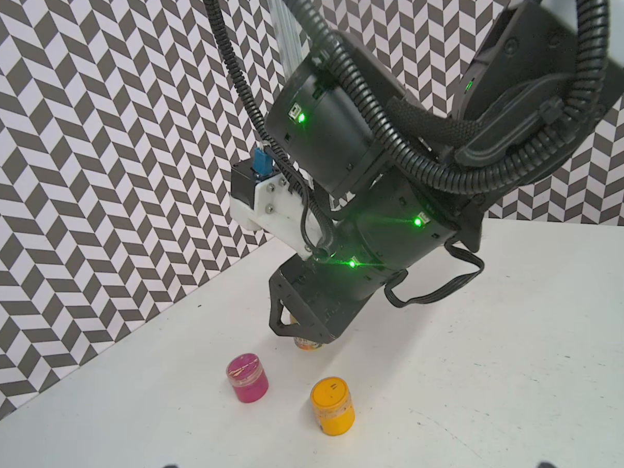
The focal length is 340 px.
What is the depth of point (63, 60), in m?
0.422
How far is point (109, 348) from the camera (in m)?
0.493
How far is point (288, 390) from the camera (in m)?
0.356
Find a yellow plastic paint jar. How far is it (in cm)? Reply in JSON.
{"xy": [331, 401], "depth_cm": 29.4}
